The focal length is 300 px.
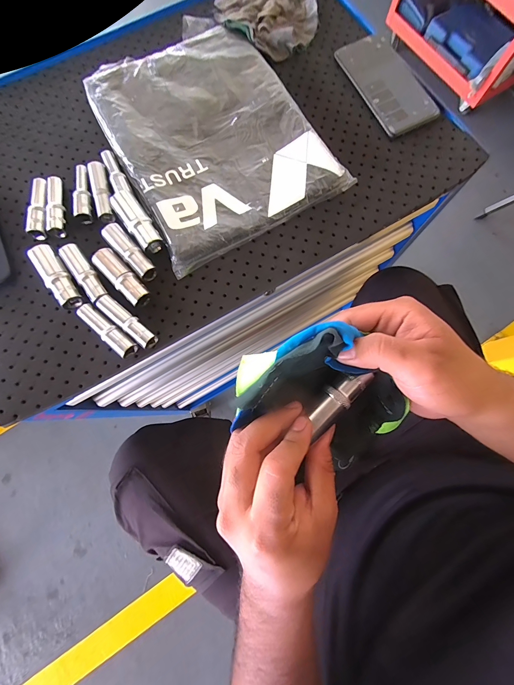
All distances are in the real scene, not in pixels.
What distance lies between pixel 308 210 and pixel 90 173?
28.2cm

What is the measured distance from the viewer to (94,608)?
1.14 m

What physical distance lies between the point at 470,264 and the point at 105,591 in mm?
2142

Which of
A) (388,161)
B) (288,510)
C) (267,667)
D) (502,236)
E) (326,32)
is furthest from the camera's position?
(502,236)

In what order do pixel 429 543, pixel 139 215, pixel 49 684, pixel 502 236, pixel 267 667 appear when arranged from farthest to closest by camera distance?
pixel 502 236 > pixel 49 684 > pixel 139 215 > pixel 429 543 > pixel 267 667

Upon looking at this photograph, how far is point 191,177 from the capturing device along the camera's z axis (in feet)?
1.25

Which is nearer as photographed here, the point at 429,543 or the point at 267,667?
the point at 267,667

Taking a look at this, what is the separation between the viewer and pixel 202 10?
45.8 centimetres

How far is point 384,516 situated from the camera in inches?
12.13

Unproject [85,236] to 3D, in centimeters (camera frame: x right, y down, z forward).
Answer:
(-21.7, -13.5, 37.8)

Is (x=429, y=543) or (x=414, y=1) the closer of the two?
(x=429, y=543)

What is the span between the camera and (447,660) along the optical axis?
18.7cm

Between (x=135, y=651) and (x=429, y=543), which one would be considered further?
(x=135, y=651)

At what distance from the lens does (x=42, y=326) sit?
1.151ft

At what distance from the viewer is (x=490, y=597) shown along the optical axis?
20.2 centimetres

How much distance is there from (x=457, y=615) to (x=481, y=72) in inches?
82.85

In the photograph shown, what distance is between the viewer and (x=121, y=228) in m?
0.36

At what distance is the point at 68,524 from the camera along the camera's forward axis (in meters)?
1.17

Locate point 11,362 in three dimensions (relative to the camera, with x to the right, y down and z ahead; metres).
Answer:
(-0.275, 0.023, 0.335)

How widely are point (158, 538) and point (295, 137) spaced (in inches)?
21.45

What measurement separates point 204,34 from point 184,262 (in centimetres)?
35.3

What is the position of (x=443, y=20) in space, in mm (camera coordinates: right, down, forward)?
(906, -1566, 1453)

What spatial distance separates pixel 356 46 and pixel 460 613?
0.65 meters
